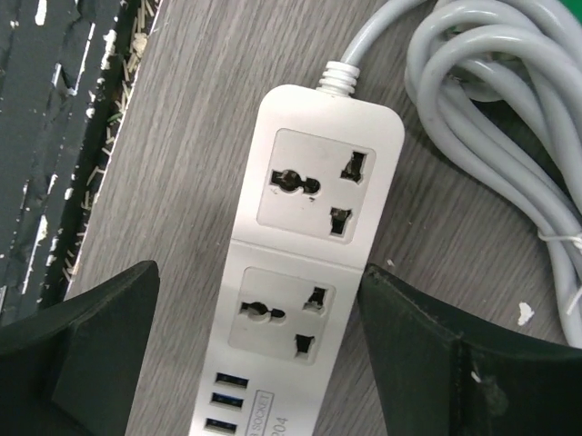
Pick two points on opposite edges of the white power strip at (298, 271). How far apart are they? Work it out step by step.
Real span ≈ 4.8 cm
Edge pixels: (227, 255), (359, 285)
Span in pixels = √((359 - 227)² + (285 - 255)²) = 135 px
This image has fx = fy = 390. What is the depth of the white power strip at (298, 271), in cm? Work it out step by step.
Depth = focal length × real span / span in pixels = 390 × 4.8 / 135 = 13.9 cm
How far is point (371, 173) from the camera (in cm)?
13.0
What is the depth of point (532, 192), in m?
0.136
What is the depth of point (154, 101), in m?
0.159
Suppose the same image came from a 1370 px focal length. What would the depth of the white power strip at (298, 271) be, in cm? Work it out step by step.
Depth = focal length × real span / span in pixels = 1370 × 4.8 / 135 = 48.7 cm
